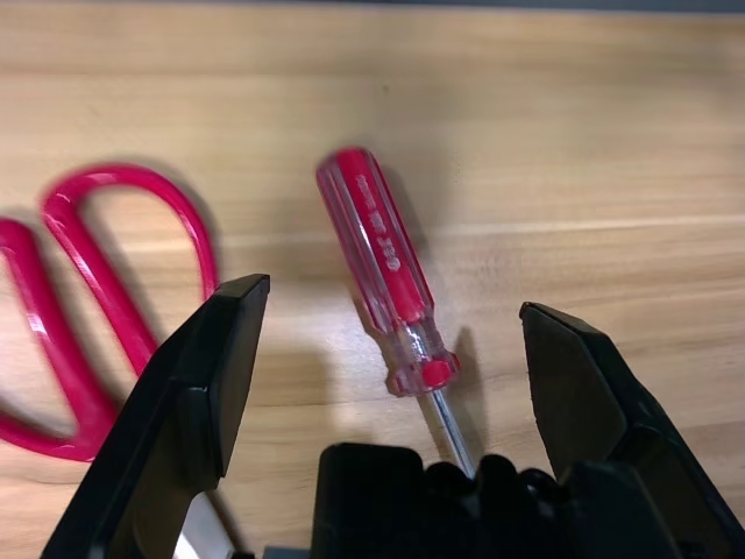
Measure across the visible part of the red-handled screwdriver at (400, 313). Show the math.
True size ≈ 2.2 cm
Endpoints: (373, 324), (433, 300)
Size in pixels = √((433 − 373)² + (324 − 300)²) = 65 px
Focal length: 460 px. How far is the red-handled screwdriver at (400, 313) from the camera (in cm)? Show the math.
Depth = focal length × true size / size in pixels = 460 × 2.2 / 65 = 15.6 cm
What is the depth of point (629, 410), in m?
0.079
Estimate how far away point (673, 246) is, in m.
0.169
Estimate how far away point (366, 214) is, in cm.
15.0
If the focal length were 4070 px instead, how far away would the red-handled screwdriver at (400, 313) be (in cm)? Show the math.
Depth = focal length × true size / size in pixels = 4070 × 2.2 / 65 = 137.8 cm
